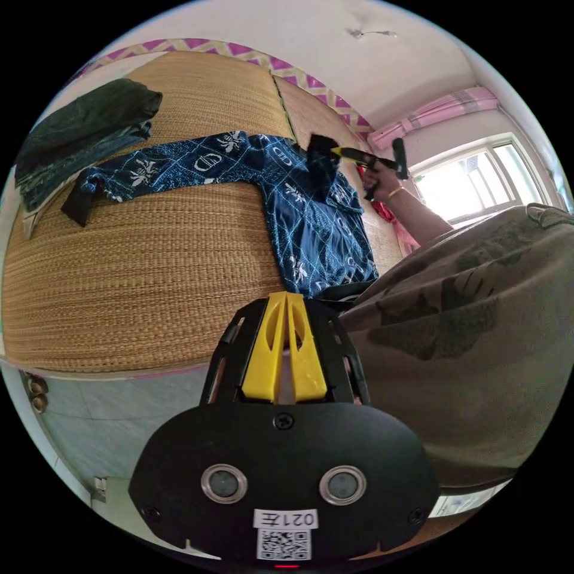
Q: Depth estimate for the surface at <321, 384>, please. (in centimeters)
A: 6.3
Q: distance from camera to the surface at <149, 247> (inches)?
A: 9.0
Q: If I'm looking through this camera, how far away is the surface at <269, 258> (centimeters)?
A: 36.9
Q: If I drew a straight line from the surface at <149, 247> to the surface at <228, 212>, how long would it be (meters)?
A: 0.176
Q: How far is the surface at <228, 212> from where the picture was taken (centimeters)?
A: 32.5
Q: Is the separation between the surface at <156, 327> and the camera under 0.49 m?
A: Yes.
